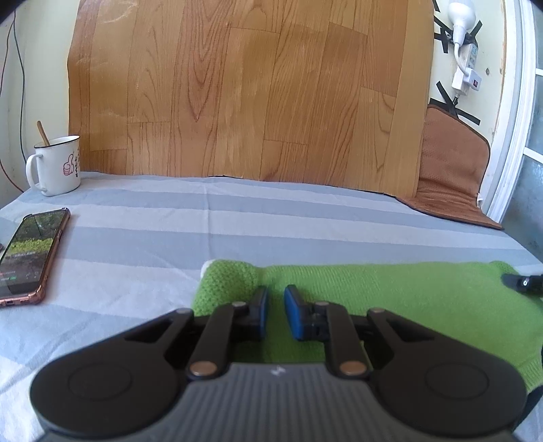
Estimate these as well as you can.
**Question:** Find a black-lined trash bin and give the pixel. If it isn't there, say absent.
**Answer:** absent

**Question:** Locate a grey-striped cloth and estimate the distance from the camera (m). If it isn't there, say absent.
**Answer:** <210, 218>, 0.297 m

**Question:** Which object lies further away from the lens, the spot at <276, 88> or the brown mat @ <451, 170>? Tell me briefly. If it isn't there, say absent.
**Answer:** The brown mat @ <451, 170> is more distant.

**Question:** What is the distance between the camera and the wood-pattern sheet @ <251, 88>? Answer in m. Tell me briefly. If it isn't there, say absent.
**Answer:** Close to 0.396 m.

